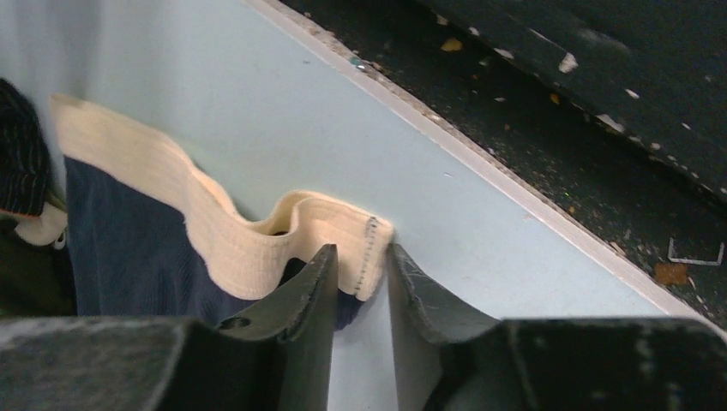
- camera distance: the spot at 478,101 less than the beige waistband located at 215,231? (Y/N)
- Y.
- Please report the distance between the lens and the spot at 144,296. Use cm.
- 22.0 cm.
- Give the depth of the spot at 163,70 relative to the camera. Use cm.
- 19.0 cm.
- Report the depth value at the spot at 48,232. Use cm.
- 28.3 cm.
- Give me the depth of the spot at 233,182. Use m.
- 0.189 m.
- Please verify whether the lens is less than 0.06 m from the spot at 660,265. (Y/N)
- N.
